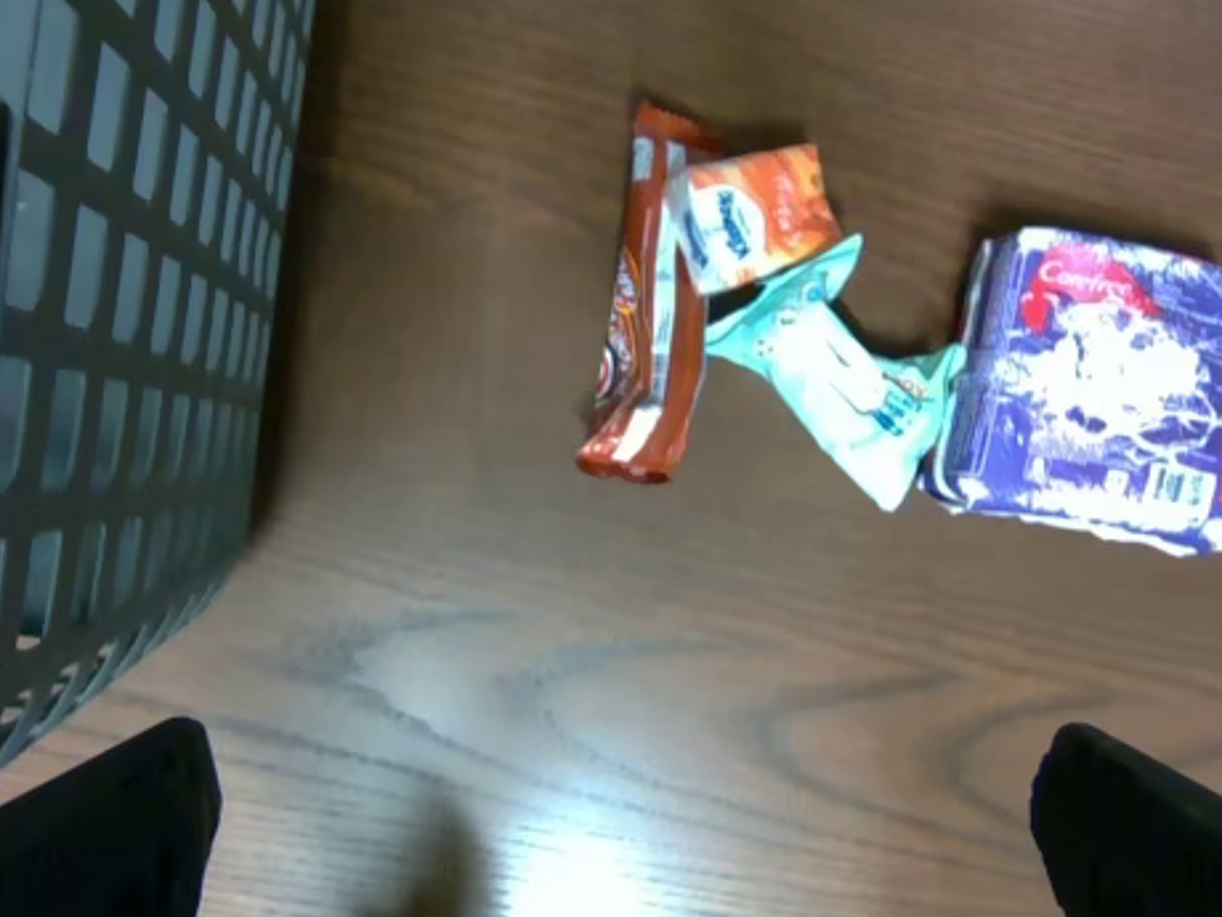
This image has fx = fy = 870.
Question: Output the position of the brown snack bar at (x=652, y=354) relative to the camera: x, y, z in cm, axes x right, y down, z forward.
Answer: (1.4, -4.9, 38.0)

